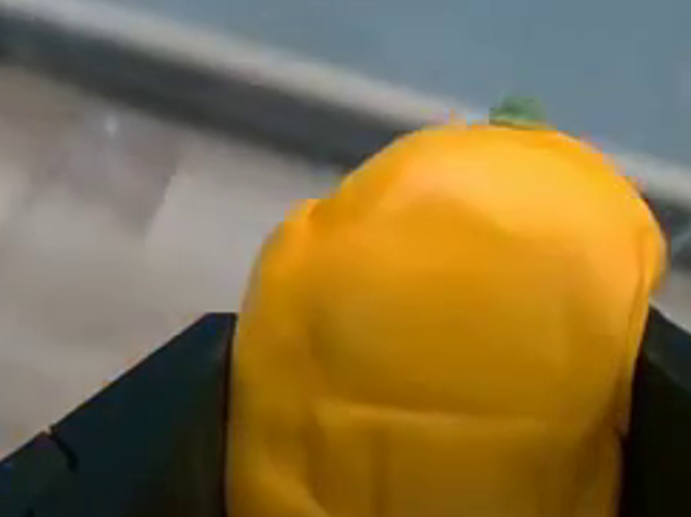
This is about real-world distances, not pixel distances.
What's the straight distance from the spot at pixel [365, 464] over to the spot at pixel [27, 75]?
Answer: 0.323 meters
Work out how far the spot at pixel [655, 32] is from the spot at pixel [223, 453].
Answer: 1.465 meters
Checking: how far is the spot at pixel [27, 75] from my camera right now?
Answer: 0.369 meters
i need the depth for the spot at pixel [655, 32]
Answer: 1.423 meters
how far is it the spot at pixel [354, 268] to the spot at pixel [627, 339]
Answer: 0.028 meters
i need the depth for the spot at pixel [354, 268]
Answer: 0.089 meters
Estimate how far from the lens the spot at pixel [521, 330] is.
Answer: 0.088 meters
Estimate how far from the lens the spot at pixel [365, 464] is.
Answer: 0.088 meters
